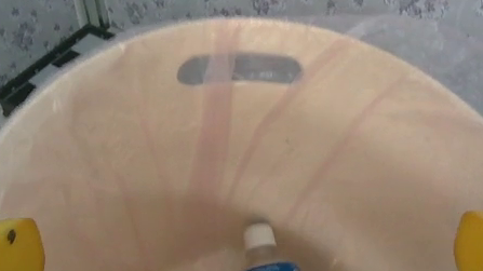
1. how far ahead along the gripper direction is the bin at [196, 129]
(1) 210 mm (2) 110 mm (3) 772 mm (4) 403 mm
1
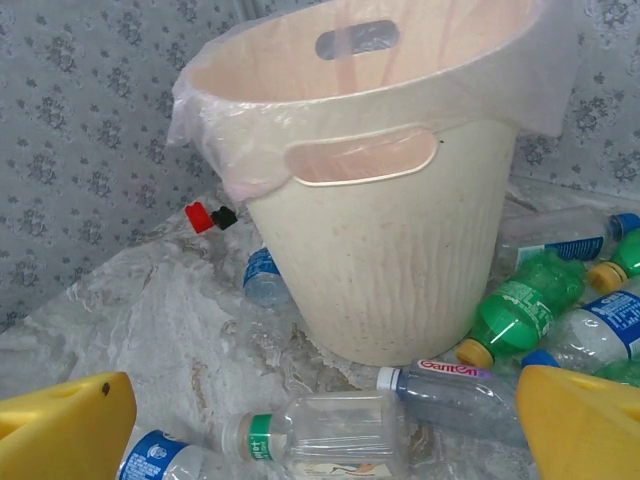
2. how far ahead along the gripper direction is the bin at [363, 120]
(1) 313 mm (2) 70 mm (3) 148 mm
3
